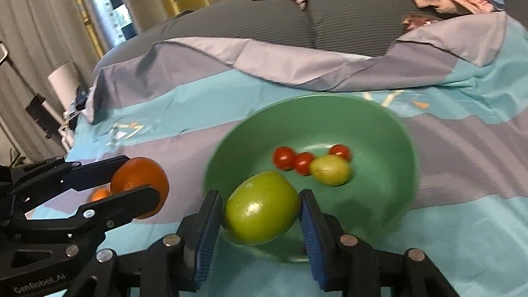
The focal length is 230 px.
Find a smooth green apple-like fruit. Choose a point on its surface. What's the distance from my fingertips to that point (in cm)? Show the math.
Where the fingertips would meet: pixel (264, 202), depth ≈ 12.9 cm
Smooth green apple-like fruit: pixel (261, 207), depth ≈ 10.0 cm
Ahead = object depth − fingertip depth = 10.0 − 12.9 = -2.9 cm
Right of the fingertips ≈ -0.1 cm
Down from the fingertips ≈ -0.6 cm
Total distance = √(ahead² + right² + down²) = √((-2.9)² + (-0.1)² + (-0.6)²) = 3.0 cm
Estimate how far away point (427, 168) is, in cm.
23.7
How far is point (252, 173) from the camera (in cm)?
29.2
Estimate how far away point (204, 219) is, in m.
0.091
